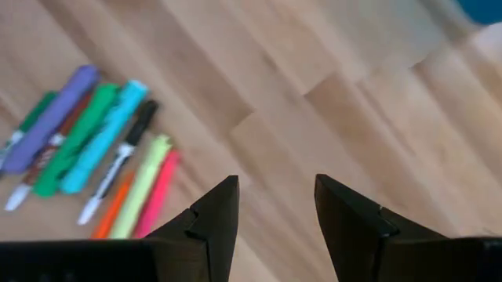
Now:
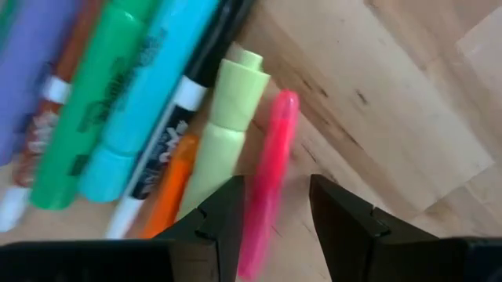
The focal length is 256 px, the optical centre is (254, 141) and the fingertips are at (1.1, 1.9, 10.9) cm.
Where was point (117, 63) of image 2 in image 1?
[88, 130]
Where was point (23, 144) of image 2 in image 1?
[32, 164]
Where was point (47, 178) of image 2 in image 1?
[43, 181]
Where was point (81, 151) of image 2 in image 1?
[64, 168]
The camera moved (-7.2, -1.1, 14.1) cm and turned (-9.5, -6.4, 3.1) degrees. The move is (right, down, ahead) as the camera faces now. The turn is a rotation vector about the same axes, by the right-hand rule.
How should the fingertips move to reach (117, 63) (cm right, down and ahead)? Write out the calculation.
Match in image 1: (88, 130)
Lens distortion: small
Corrected for the turn = (88, 130) rotated by (9.5, 6.4, -3.1) degrees = (122, 97)
Shift in y = 97 - 63 = 34 px
Pixels from centre = 97 - 141 = -44 px
Depth = (focal length · move down - pixels from centre · move ahead) / shift = (256 · (-1.1) - (-44) · 14.1) / 34 = (-281.6 - (-620.4)) / 34 = 338.8 / 34 = 10.0 cm
Right of the camera = (x - centre x) · depth / focal length = (117 - 254) · 10.0 / 256 = -5.4 cm
Down from the camera = (y - centre y) · depth / focal length = (63 - 141) · 10.0 / 256 = -3.0 cm
Offset = (right, down, depth) - fingertips = (-5.4, -3.0, 10.0) - (1.1, 1.9, 10.9) = (-6.5, -4.9, -0.9) cm
Between the fingers? no
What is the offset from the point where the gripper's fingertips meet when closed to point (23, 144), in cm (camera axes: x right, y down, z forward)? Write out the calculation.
Match in image 1: (32, 164)
Lens distortion: small
Corrected for the turn = (32, 164) rotated by (9.5, 6.4, -3.1) degrees = (79, 132)
Shift in x = 79 - 23 = 56 px
Pixels from centre = 79 - 254 = -175 px
Depth = (focal length · move right - pixels from centre · move ahead) / shift = (256 · (-7.2) - (-175) · 14.1) / 56 = (-1843.2 - (-2467.5)) / 56 = 624.3 / 56 = 11.1 cm
Right of the camera ≈ -10.2 cm
Down from the camera ≈ 0.1 cm
Offset = (right, down, depth) - fingertips = (-10.2, 0.1, 11.1) - (1.1, 1.9, 10.9) = (-11.3, -1.8, 0.2) cm
Between the fingers? no
